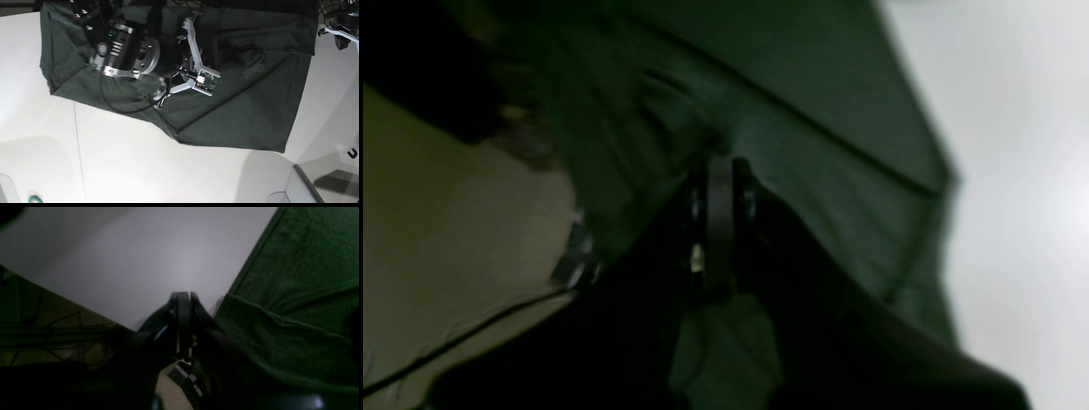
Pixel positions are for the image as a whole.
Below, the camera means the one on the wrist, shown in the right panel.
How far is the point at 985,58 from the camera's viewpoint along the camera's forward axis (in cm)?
30.4

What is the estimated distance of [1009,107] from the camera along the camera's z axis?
296 millimetres

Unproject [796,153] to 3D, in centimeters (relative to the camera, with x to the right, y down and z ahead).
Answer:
(6.5, -4.8, 29.0)

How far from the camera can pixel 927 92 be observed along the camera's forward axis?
0.976 feet

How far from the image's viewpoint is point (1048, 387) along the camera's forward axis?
25.7 centimetres

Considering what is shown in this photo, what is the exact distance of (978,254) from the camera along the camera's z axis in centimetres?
27.5

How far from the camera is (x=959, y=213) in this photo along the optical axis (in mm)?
280

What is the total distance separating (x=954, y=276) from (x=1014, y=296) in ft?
0.18

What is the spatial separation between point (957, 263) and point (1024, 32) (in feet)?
0.81

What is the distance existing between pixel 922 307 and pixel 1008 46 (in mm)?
272

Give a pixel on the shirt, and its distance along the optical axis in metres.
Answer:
(817, 114), 0.296 metres

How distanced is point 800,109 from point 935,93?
132mm

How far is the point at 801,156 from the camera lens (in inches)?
11.43

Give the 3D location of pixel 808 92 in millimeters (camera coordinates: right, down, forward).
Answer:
(78, -108, 298)

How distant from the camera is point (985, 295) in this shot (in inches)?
10.60
